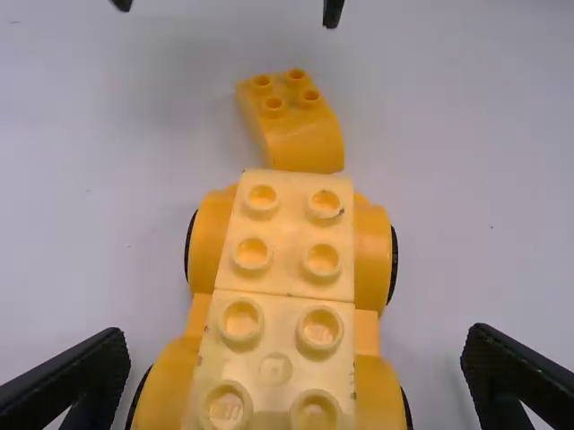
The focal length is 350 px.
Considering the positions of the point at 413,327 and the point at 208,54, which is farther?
the point at 208,54

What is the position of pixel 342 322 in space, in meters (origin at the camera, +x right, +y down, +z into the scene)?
(0.010, 0.021, 0.071)

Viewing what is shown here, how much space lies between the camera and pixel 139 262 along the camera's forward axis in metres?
0.123

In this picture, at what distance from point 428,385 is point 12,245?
5.84 inches

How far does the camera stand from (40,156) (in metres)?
0.151

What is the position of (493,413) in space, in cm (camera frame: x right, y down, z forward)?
(4.7, 4.6, 8.1)

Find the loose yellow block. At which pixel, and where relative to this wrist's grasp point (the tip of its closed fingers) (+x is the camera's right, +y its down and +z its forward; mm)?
(305, 144), offset (4, -63, 43)

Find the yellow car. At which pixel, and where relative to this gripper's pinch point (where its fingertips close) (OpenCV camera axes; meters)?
(282, 279), offset (-0.003, -0.021, -0.016)

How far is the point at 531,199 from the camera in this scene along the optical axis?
5.77 inches

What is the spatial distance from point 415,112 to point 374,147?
37 mm

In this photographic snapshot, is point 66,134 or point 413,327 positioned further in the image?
point 66,134

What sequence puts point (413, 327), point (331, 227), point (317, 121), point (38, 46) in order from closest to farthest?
point (331, 227) < point (413, 327) < point (317, 121) < point (38, 46)

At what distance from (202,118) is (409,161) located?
10.0 cm

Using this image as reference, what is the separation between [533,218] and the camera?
14.1 centimetres

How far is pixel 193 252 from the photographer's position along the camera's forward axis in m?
0.094

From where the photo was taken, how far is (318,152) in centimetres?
14.1

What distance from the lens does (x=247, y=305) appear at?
0.241 feet

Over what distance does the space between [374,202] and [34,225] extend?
0.131 metres

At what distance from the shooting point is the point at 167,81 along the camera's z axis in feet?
0.610
